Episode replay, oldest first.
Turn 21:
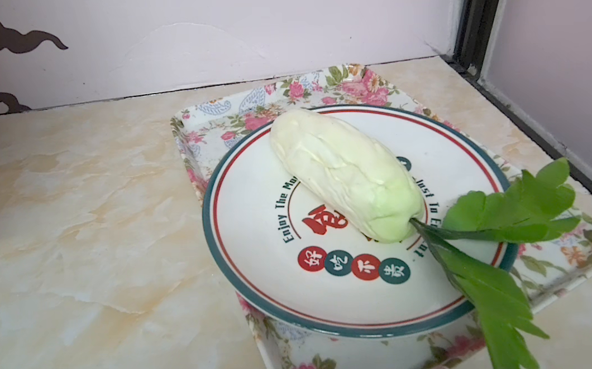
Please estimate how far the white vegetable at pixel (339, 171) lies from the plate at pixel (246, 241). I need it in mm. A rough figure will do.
74mm
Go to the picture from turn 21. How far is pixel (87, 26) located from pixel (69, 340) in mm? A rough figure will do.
351mm
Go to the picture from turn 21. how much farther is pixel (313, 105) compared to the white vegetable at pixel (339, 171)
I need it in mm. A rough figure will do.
148mm
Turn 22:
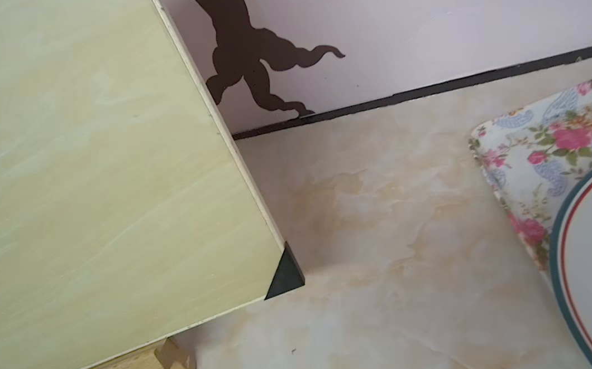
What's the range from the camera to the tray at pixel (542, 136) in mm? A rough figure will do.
317mm
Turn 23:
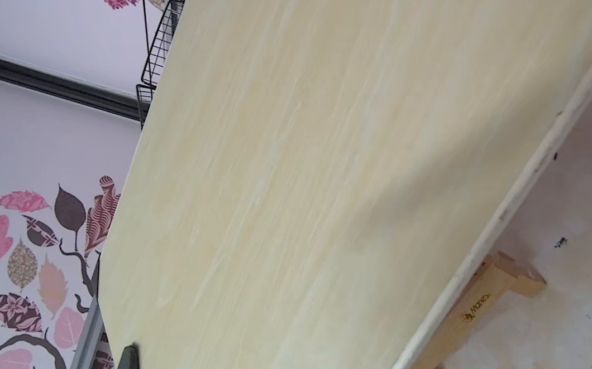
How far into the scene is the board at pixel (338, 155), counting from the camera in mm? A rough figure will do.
155mm
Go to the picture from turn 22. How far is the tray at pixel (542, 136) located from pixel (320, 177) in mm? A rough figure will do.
212mm
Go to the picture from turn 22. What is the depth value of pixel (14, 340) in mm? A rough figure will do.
286mm
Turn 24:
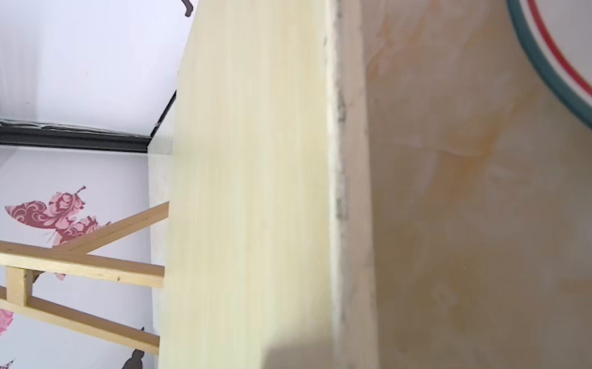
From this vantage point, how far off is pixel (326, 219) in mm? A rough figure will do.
65mm
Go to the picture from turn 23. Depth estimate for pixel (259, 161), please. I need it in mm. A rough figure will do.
196mm
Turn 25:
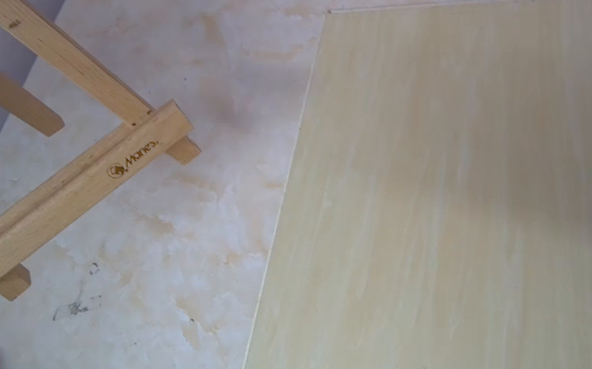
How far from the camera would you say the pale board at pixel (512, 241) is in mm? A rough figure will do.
255mm
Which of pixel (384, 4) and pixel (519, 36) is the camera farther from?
pixel (384, 4)
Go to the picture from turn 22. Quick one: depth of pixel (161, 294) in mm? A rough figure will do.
264mm
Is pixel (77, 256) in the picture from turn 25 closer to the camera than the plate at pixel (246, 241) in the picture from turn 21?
no
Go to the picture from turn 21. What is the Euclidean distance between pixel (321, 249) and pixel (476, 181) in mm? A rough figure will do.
119mm
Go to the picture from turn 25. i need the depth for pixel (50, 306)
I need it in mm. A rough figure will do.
425mm
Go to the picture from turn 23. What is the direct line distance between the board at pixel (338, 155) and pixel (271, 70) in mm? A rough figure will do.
70mm
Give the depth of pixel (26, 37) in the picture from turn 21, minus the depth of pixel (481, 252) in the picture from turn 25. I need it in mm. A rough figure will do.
173mm
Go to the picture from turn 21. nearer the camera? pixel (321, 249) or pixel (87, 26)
pixel (321, 249)
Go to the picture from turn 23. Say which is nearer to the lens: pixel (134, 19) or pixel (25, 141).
pixel (134, 19)
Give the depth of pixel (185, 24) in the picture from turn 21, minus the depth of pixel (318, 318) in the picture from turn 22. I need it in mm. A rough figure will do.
143mm
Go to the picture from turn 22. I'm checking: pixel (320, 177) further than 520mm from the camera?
no
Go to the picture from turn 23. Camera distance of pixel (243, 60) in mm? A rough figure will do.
222mm
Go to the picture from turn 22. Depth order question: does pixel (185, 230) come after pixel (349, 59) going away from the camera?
no
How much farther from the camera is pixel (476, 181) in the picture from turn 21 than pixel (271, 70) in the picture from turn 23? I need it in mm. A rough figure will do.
59mm
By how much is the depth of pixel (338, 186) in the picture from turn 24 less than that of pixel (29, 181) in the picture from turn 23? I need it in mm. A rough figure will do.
696mm
